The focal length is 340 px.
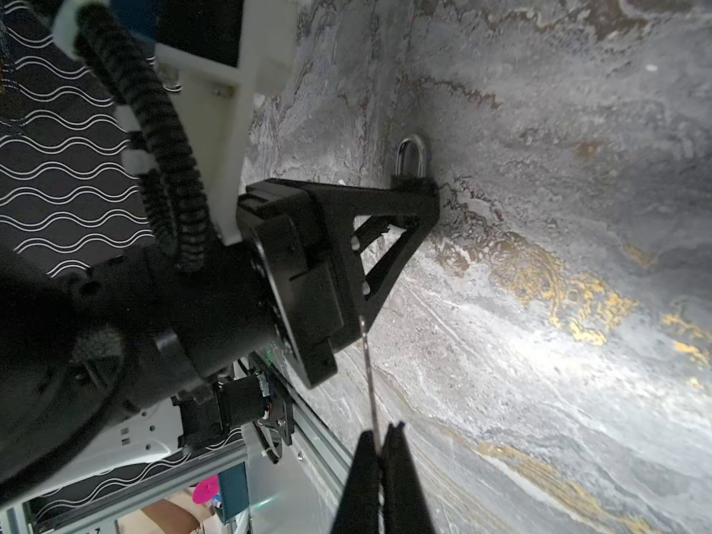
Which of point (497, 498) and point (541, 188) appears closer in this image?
point (541, 188)

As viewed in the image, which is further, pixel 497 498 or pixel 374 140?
pixel 374 140

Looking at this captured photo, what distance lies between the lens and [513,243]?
149 mm

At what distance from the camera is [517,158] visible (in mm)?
142

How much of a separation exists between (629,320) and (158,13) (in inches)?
7.33

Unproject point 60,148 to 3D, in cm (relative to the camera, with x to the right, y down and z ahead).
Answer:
(-52.0, -19.8, 63.9)

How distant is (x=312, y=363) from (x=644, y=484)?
127 mm

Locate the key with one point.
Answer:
[368,376]

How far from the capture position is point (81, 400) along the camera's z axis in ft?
0.37

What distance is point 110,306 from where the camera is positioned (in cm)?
12.0

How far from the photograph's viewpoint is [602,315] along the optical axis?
121 millimetres

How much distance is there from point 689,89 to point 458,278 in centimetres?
11.4

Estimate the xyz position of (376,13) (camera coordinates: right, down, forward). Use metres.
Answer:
(0.014, -0.150, 0.210)

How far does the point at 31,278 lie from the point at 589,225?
0.554ft

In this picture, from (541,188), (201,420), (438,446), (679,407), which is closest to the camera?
(679,407)

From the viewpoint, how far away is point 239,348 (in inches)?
5.51

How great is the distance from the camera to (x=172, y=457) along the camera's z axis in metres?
0.79

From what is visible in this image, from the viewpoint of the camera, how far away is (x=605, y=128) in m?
0.11
